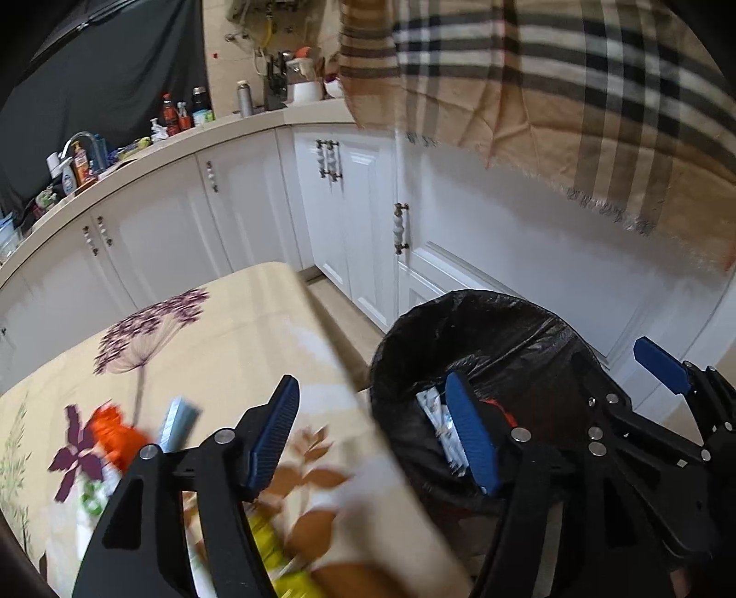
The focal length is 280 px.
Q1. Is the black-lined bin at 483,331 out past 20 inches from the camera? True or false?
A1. False.

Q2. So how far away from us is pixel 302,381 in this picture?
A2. 7 inches.

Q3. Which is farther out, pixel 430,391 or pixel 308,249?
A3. Pixel 308,249.

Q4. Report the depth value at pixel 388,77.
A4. 13 inches.

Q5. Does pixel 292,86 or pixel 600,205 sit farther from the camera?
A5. Pixel 292,86.

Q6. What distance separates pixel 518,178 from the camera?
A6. 12 inches.

